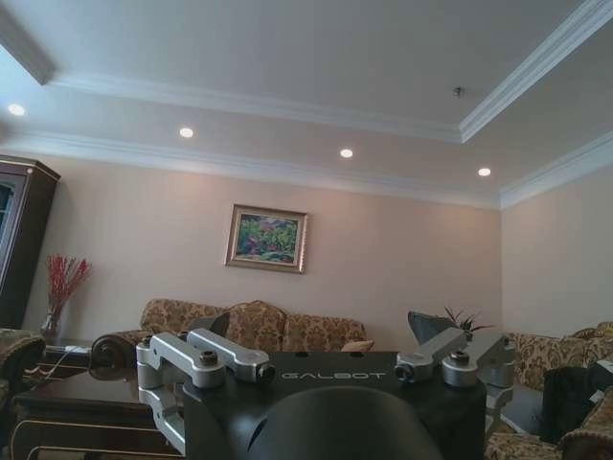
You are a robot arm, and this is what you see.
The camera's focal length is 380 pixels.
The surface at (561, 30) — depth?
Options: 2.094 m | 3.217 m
2.094 m
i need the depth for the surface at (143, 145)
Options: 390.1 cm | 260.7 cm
390.1 cm
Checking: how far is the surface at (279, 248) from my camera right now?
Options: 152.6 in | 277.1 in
152.6 in
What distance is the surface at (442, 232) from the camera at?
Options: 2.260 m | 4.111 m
4.111 m
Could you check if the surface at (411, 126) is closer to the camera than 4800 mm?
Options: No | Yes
Yes
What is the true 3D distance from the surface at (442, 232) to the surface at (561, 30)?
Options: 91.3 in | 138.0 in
91.3 in
